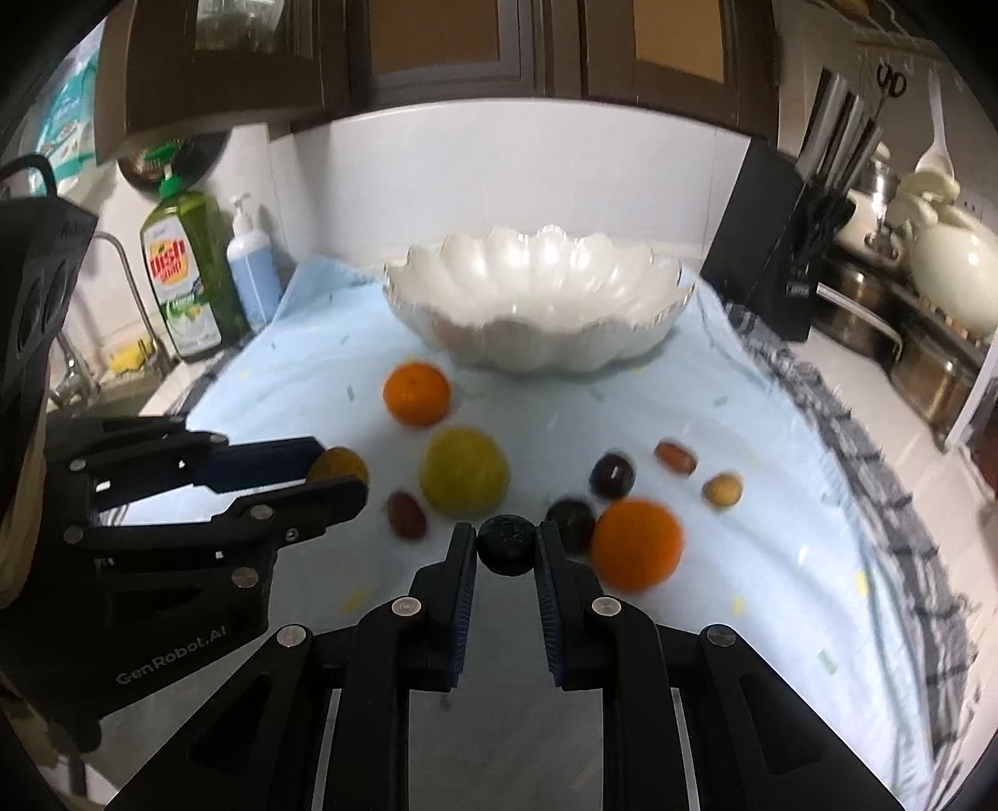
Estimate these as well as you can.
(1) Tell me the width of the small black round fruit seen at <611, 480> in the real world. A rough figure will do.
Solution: ~24mm.
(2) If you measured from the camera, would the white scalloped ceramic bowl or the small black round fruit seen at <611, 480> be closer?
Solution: The small black round fruit.
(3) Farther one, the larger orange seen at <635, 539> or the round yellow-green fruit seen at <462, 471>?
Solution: The round yellow-green fruit.
